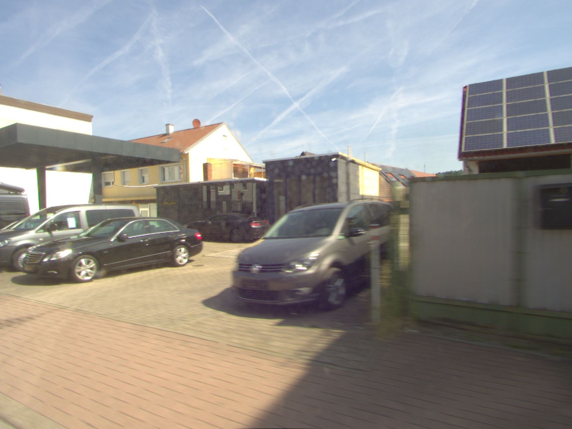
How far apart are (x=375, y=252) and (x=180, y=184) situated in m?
19.4

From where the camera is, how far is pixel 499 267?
360 centimetres

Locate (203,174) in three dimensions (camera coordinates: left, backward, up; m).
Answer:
(5.98, -25.20, 2.73)

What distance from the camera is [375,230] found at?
4.28 metres

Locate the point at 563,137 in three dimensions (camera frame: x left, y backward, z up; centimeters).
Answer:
(-1142, -1488, 303)

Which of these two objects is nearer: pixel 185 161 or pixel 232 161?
pixel 185 161

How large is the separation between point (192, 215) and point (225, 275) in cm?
1703

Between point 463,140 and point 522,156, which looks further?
point 463,140

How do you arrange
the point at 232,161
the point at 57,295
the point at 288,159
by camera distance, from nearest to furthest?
the point at 57,295 < the point at 288,159 < the point at 232,161

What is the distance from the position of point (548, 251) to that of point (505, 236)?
0.37 meters

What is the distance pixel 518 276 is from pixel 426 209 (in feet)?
3.46

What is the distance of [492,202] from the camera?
3498 millimetres

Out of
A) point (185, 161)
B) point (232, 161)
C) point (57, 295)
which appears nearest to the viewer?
point (57, 295)

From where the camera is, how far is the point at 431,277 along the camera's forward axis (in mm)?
3920

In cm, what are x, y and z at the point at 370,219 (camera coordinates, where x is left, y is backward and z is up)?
(-103, -429, -6)

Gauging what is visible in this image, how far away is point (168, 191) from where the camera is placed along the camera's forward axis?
22690 millimetres

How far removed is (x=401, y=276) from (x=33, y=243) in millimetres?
8891

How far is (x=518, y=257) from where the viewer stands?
351 cm

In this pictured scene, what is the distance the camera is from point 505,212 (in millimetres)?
3536

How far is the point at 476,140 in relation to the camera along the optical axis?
54.4 feet

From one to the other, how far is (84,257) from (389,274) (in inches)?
306

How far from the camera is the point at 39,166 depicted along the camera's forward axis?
716 inches

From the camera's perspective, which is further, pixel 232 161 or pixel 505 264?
pixel 232 161
